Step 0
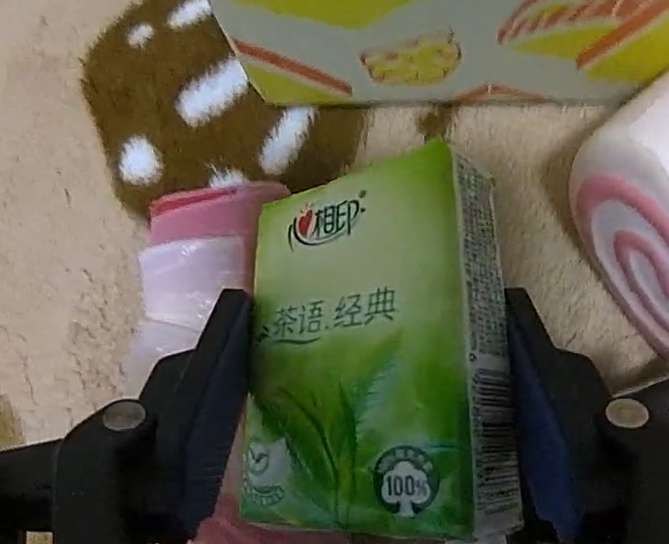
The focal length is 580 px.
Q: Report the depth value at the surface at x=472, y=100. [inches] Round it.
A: It's 7 inches away.
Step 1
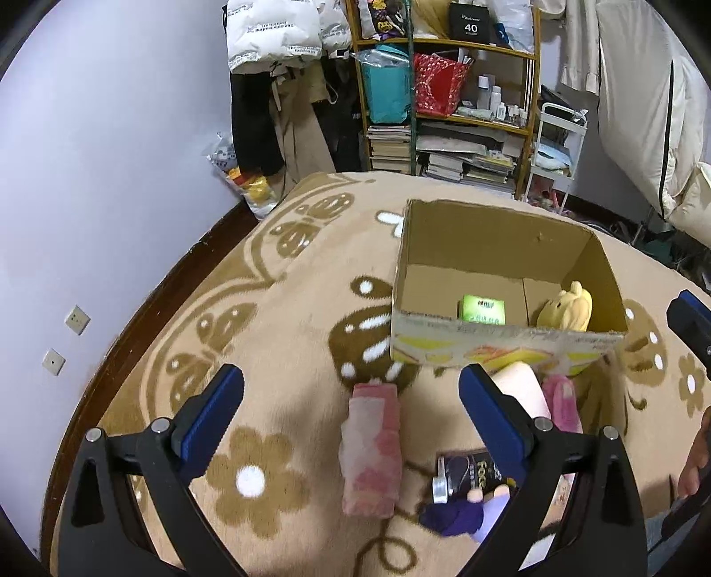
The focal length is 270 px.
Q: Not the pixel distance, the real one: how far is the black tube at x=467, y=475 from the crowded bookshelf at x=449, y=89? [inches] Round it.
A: Straight line: 43 inches.
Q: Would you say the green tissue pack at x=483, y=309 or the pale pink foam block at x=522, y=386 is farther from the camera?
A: My answer is the green tissue pack.
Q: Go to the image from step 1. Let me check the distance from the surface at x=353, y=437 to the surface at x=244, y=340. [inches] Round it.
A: 7 inches
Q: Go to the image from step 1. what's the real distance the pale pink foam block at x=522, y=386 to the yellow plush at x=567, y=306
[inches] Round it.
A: Best guess: 4 inches.
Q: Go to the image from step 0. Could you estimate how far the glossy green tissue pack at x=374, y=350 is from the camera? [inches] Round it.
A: Looks like 4 inches.
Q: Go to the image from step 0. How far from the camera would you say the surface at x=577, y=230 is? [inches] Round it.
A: Around 6 inches.
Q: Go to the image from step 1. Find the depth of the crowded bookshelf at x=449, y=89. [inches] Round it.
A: Estimated at 30 inches.
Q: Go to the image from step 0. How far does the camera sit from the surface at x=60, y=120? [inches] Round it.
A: Approximately 8 inches.
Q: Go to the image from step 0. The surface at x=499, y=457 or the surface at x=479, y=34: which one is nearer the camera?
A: The surface at x=499, y=457 is closest.
